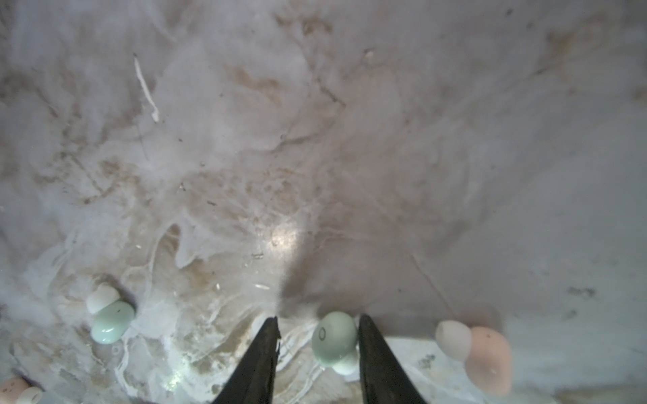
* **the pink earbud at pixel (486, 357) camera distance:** 75 mm
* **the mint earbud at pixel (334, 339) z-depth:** 89 mm
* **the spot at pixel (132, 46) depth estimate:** 73 mm
